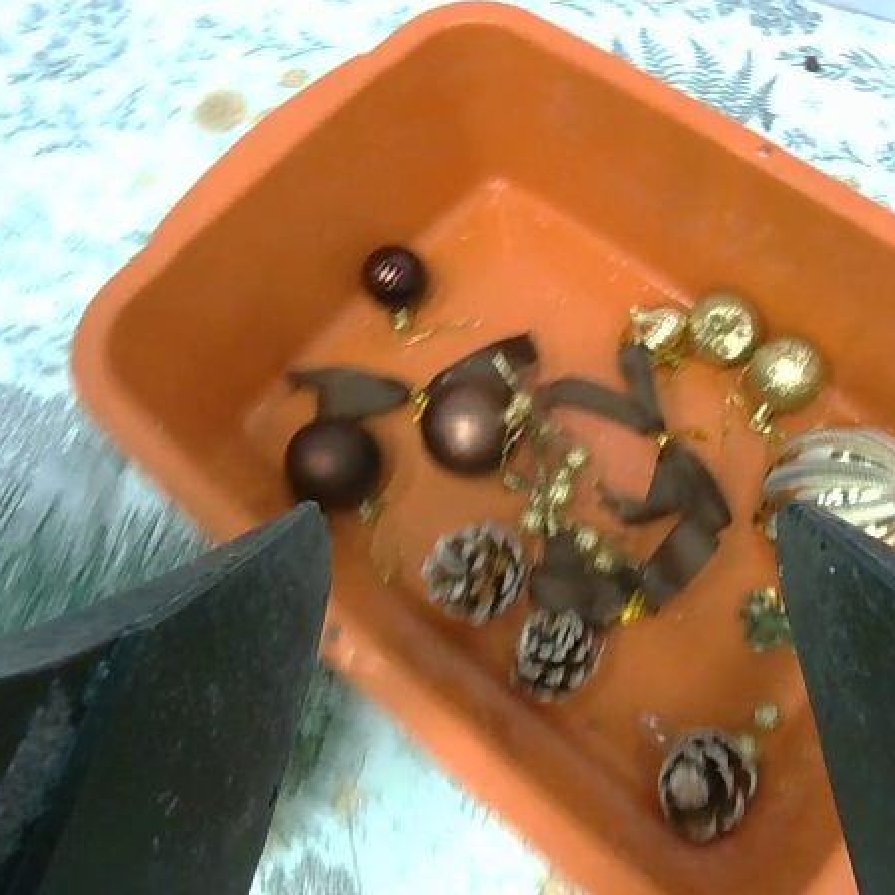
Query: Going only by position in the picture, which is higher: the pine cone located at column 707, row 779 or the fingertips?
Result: The fingertips.
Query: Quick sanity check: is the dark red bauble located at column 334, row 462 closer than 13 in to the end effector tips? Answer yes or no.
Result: Yes.
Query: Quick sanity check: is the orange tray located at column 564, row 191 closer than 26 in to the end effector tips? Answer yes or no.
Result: Yes.
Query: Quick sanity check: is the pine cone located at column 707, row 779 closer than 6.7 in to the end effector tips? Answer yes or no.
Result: No.
